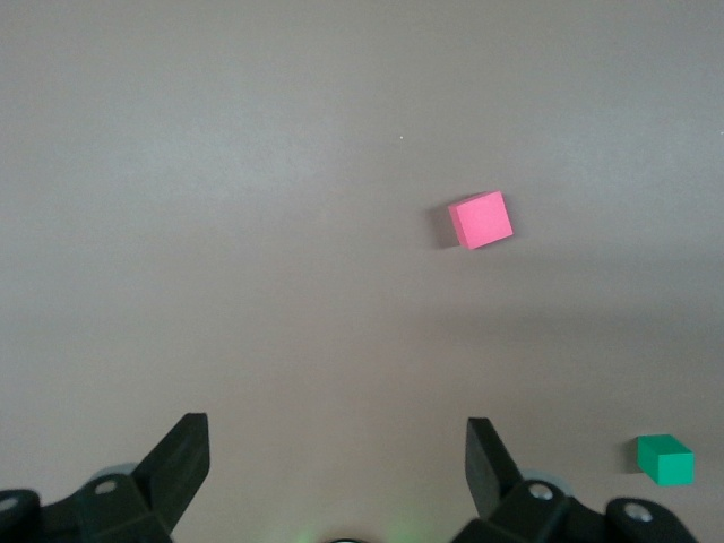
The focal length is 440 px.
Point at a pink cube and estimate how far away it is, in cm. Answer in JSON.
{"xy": [480, 220], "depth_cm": 56.4}
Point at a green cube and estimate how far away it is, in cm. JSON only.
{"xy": [664, 459], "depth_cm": 61.9}
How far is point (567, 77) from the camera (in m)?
0.584
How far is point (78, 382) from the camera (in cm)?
67.3
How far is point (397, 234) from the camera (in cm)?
62.5
